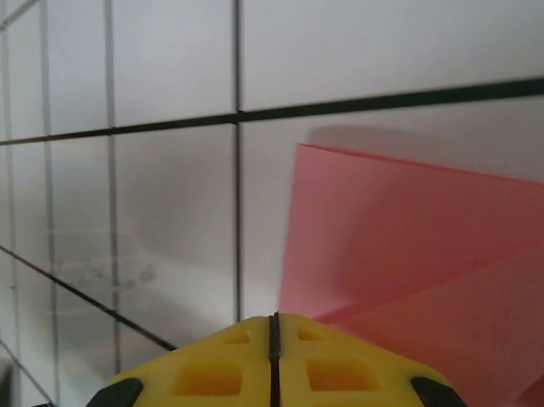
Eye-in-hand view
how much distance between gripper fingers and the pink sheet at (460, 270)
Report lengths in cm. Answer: 4.5 centimeters.
